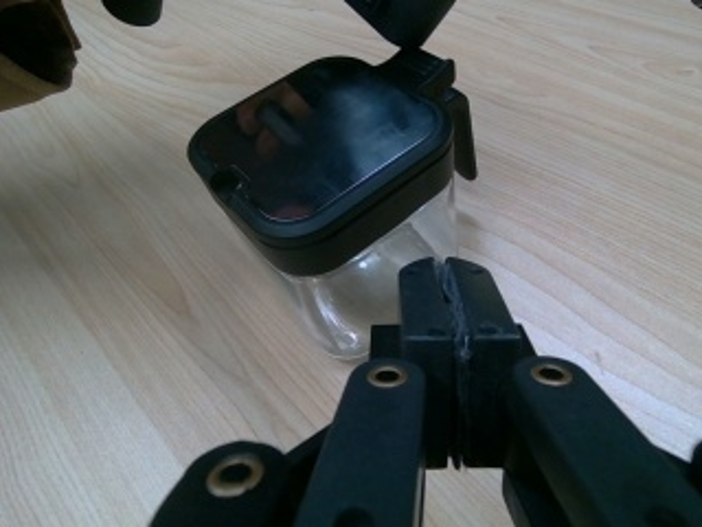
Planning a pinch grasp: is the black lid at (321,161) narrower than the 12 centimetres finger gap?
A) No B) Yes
B
